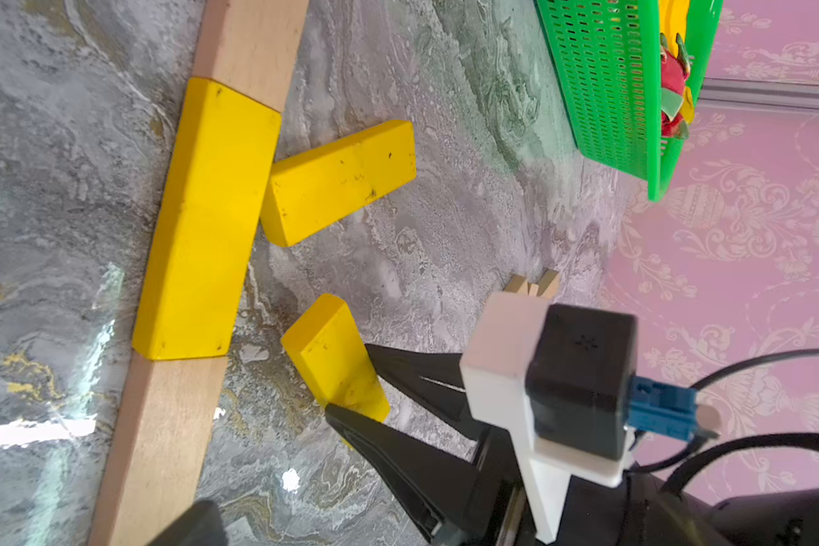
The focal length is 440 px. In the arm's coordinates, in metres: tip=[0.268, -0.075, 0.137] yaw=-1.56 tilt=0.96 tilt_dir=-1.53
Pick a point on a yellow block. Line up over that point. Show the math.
Yellow block: at (230, 129)
Spot straight below the gripper: (174, 340)
Error right in the image ≈ 0.036 m
Error up in the image ≈ 0.063 m
Image right, in the arm's axes = (cos(yaw), sin(yaw)) = (cos(-1.56), sin(-1.56)) = (0.011, -1.000)
Image up, in the arm's axes = (-sin(yaw), cos(yaw)) = (1.000, 0.011)
Move = error right × image right + error up × image up = 0.036 × (0.011, -1.000) + 0.063 × (1.000, 0.011) = (0.063, -0.035) m
Goal = tip + move = (0.268, -0.075) + (0.063, -0.035) = (0.331, -0.110) m
Distance to move = √(0.063² + (-0.035)²) = 0.072 m
Lined up before the move (within 0.02 m)? 0.072 ≥ 0.02, so no
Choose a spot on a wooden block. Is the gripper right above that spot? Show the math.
Wooden block: at (170, 397)
Spot straight below the gripper: (174, 340)
Error right in the image ≈ -0.005 m
Error up in the image ≈ -0.020 m
Image right, in the arm's axes = (cos(yaw), sin(yaw)) = (cos(-1.56), sin(-1.56)) = (0.011, -1.000)
Image up, in the arm's axes = (-sin(yaw), cos(yaw)) = (1.000, 0.011)
Move = error right × image right + error up × image up = -0.005 × (0.011, -1.000) + (-0.020) × (1.000, 0.011) = (-0.020, 0.005) m
Goal = tip + move = (0.268, -0.075) + (-0.020, 0.005) = (0.248, -0.070) m
Distance to move = √((-0.020)² + 0.005²) = 0.021 m
Lined up (within 0.02 m)? 0.021 ≥ 0.02, so no
